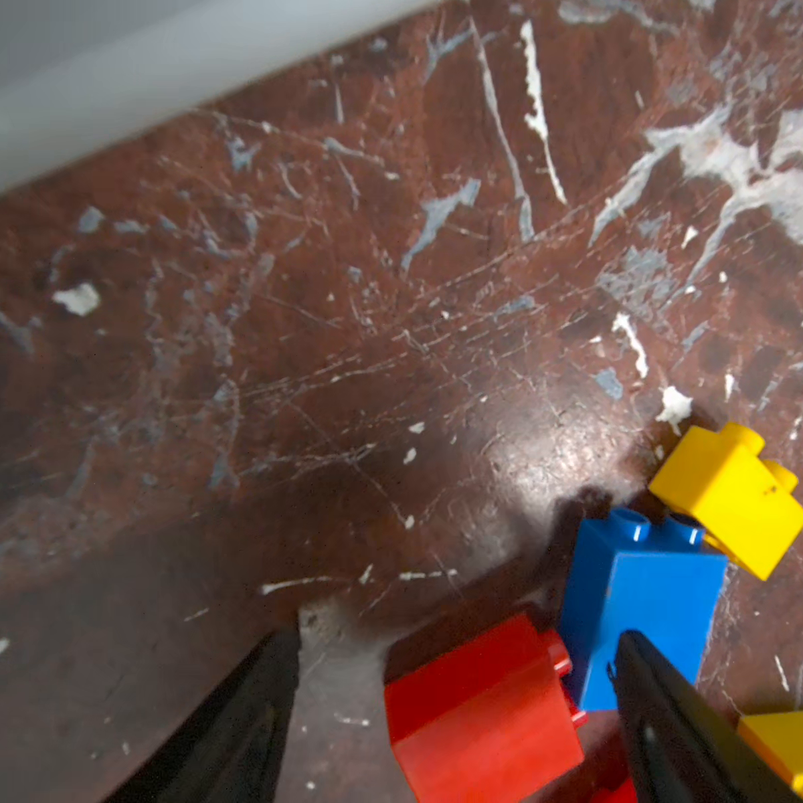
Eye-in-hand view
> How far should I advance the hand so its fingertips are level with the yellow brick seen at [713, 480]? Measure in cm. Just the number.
2.2
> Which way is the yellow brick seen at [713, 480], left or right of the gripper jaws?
right
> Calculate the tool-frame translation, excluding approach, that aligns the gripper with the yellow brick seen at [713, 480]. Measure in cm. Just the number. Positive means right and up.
(6.0, 2.6)
